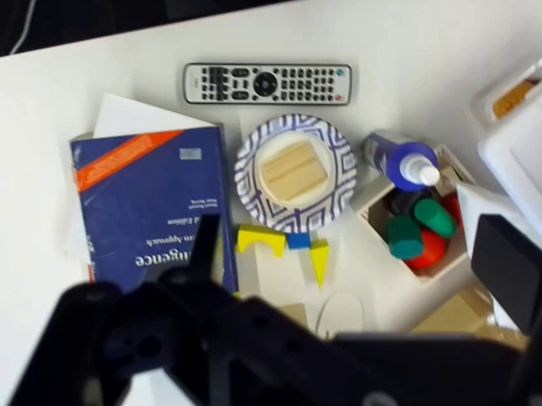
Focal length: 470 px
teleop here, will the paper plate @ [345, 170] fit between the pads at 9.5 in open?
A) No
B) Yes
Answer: B) Yes
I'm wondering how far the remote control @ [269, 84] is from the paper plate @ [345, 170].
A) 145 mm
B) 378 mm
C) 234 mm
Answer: A) 145 mm
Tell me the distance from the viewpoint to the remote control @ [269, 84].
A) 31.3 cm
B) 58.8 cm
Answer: B) 58.8 cm
